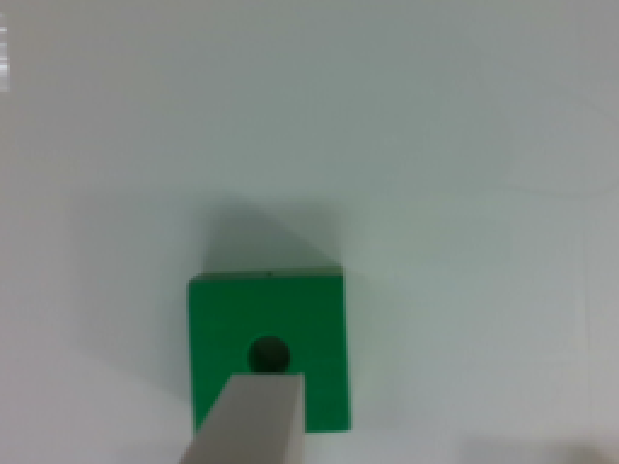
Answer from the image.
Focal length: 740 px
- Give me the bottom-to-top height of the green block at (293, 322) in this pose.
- 2.9 cm
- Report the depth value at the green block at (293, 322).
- 28.5 cm
